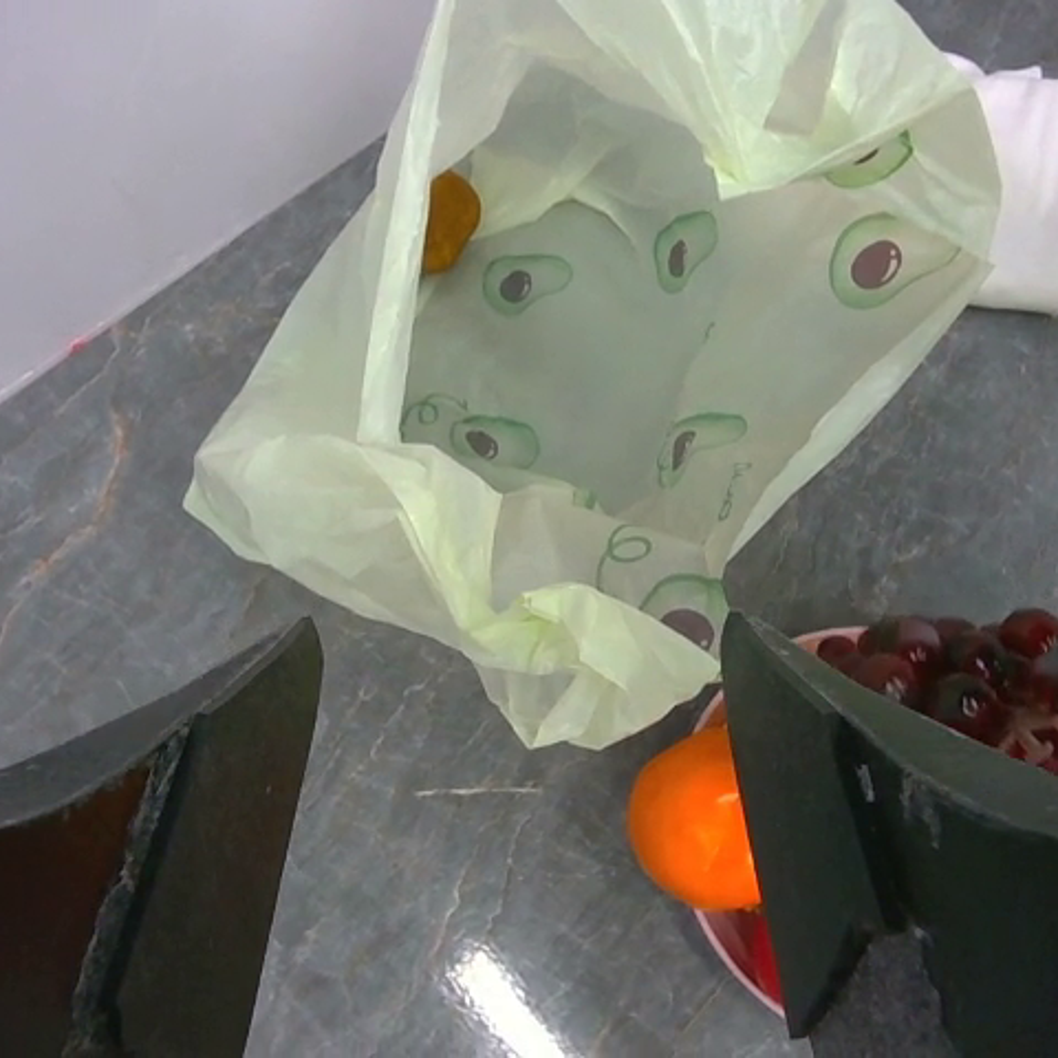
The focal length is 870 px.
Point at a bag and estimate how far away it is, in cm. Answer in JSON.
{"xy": [519, 452], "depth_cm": 52.1}
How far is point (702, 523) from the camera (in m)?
0.35
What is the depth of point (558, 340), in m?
0.54
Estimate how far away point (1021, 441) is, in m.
0.51
